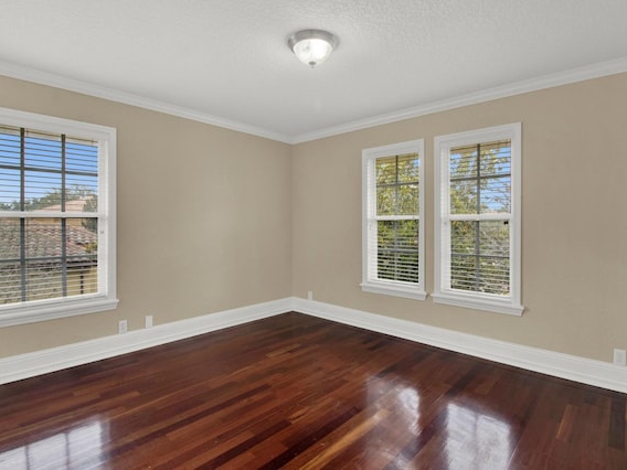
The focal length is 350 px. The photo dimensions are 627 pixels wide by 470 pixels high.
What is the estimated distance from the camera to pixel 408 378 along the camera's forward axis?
310cm

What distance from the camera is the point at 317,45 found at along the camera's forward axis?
2.55 meters

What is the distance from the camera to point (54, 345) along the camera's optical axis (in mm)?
3289

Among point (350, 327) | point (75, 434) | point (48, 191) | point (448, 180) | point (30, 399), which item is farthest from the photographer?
point (350, 327)

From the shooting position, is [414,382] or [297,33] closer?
[297,33]

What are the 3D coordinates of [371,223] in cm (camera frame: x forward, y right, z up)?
(466, 78, 15)

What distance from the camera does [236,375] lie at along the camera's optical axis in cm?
317

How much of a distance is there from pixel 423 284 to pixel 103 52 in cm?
380

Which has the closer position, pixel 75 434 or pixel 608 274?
pixel 75 434

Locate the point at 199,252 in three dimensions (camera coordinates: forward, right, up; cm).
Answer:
(439, -143, -21)

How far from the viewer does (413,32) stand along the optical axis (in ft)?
8.16

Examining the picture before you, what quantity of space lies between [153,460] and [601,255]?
3.70 metres

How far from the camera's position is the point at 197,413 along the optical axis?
255 cm

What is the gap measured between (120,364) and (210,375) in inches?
38.4

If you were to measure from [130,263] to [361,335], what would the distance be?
2.77m

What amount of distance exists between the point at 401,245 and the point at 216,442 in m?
3.00

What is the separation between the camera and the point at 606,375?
9.63ft

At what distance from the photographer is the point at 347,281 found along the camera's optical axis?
486 centimetres

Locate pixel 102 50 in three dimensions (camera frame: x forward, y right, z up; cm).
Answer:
(275, -165, 145)

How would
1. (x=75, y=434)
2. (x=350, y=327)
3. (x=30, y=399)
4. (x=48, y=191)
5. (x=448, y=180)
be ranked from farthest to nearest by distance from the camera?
(x=350, y=327) > (x=448, y=180) > (x=48, y=191) > (x=30, y=399) > (x=75, y=434)

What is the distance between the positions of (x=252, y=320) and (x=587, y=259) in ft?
12.8

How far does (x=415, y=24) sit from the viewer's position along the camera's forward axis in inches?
94.2

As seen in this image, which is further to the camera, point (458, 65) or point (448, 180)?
point (448, 180)
